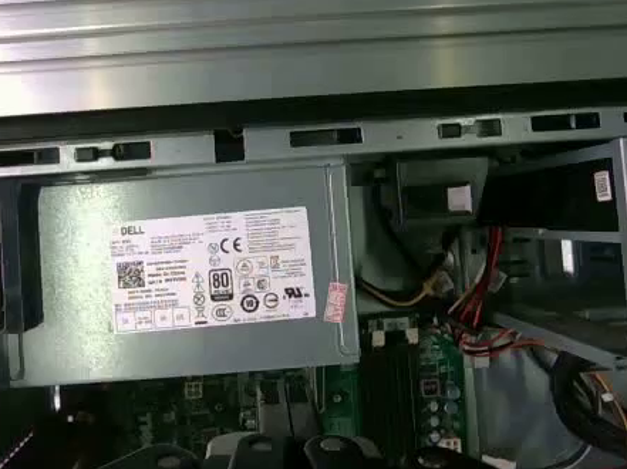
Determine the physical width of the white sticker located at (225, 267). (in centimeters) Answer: That'd be about 4.2 centimeters.
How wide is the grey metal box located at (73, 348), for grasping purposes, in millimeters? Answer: Somewhere near 76 millimeters.
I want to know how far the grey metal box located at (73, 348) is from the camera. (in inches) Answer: Close to 8.4 inches.
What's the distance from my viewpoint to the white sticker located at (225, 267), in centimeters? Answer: Close to 21.6 centimeters.
